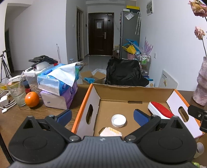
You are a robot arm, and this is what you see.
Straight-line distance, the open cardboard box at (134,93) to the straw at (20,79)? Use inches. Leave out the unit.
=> 17.7
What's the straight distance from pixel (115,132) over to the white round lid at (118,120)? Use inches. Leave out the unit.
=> 2.5
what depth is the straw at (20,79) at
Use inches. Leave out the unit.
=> 11.2
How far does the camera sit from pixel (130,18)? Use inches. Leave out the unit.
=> 83.0
